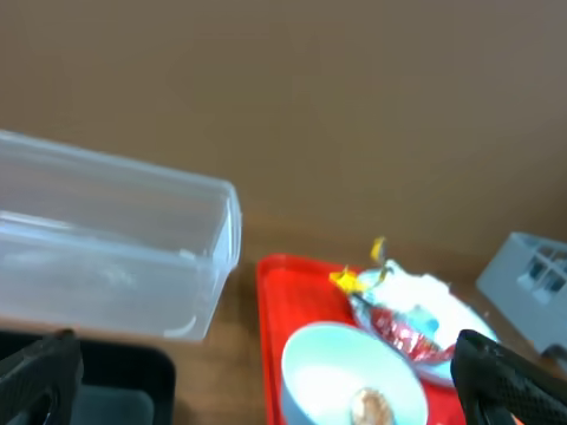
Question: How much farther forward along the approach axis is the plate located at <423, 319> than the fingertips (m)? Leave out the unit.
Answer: 0.263

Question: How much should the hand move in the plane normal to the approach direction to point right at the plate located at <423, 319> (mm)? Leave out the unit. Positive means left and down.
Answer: (-173, 223)

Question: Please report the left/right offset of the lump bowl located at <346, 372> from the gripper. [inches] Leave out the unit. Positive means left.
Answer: -2.9

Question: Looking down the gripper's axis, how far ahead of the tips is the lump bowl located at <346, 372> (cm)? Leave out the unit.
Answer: 19.1

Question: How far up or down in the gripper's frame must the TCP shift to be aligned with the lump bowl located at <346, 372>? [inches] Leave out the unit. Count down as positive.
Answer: 8.9

